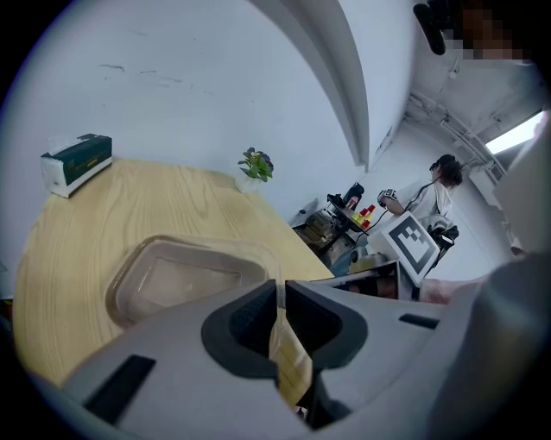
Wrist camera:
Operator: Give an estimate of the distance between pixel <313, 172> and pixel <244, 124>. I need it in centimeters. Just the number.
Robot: 79.9
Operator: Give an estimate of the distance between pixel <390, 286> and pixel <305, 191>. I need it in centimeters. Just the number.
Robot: 122.1
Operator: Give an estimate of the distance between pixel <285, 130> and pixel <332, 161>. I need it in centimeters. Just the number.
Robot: 83.6
